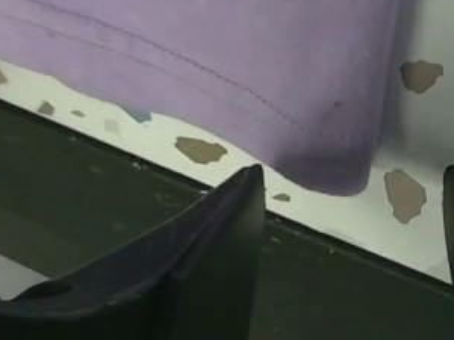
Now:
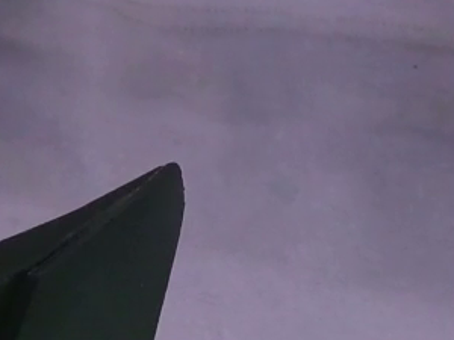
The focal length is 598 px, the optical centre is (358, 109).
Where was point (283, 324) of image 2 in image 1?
out of view
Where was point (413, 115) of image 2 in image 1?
out of view
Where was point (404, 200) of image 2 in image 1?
out of view
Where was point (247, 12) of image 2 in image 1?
out of view
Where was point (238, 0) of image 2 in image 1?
out of view
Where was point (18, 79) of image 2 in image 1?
out of view
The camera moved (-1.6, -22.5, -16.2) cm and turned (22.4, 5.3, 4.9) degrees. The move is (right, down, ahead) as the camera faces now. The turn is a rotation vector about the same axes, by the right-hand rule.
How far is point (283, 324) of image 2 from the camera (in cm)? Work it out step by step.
Same point in image 1: out of view, so can't triangulate
Depth by eye ≈ 24.4 cm
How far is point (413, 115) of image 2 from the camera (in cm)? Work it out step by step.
Same point in image 1: out of view, so can't triangulate
Depth by eye ≈ 20.2 cm
